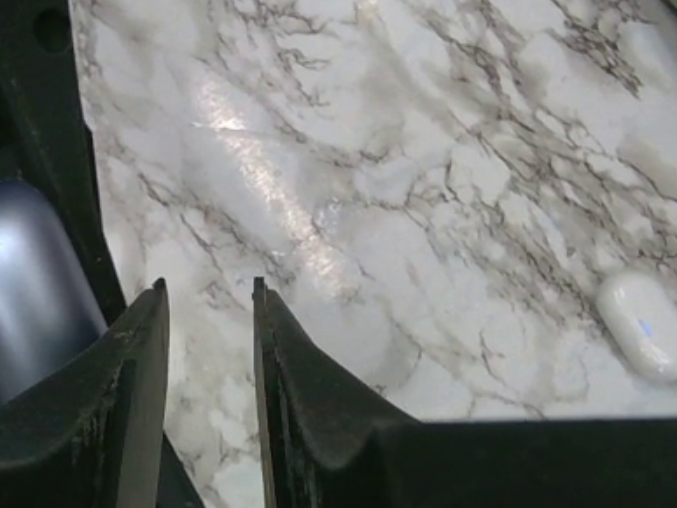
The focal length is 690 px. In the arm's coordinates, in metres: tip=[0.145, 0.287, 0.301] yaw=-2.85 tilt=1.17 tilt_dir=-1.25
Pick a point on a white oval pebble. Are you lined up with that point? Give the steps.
White oval pebble: at (649, 330)
Spot straight below the gripper: (261, 382)
Error right in the image: about 0.224 m
Error up in the image: about 0.024 m
Image right, in the arm's axes = (cos(yaw), sin(yaw)) = (cos(-2.85), sin(-2.85)) = (-0.958, -0.287)
Image up, in the arm's axes = (-sin(yaw), cos(yaw)) = (0.287, -0.958)
Move = error right * image right + error up * image up = 0.224 * (-0.958, -0.287) + 0.024 * (0.287, -0.958) = (-0.208, -0.087) m
New position = tip + move = (0.145, 0.287) + (-0.208, -0.087) = (-0.063, 0.200) m
Distance to move = sqrt((-0.208)^2 + (-0.087)^2) = 0.225 m
Lined up (within 0.02 m)? 0.225 >= 0.02, so no
